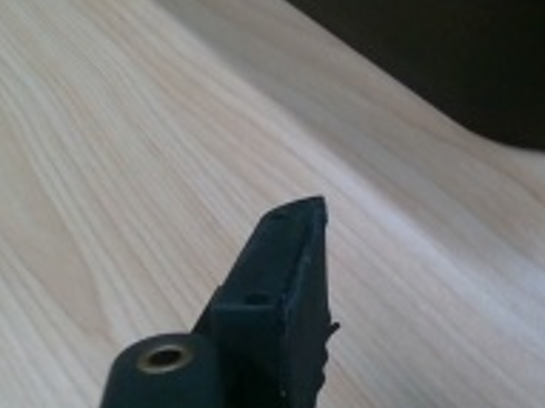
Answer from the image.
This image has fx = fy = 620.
depth difference (the point at [198, 98] farther than the point at [255, 212]): 2.7 cm
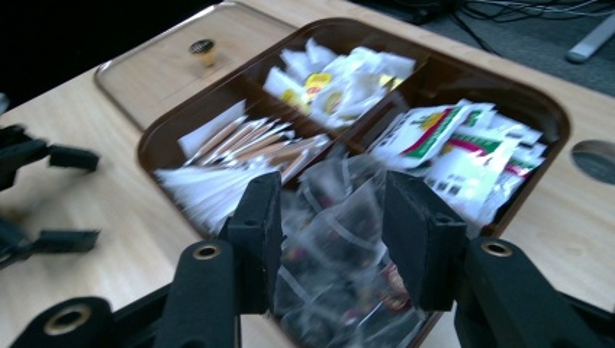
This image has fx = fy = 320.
depth difference (the point at [287, 23] farther than the point at [308, 318]): 28.5 cm
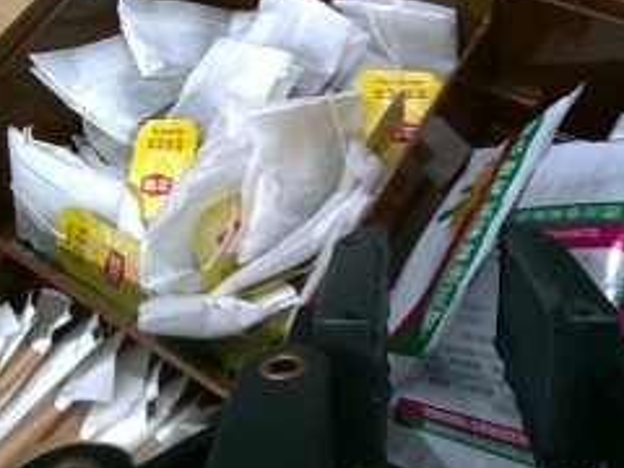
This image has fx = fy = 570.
depth difference (the point at [165, 245] farther than the point at [360, 373]): 7.8 cm
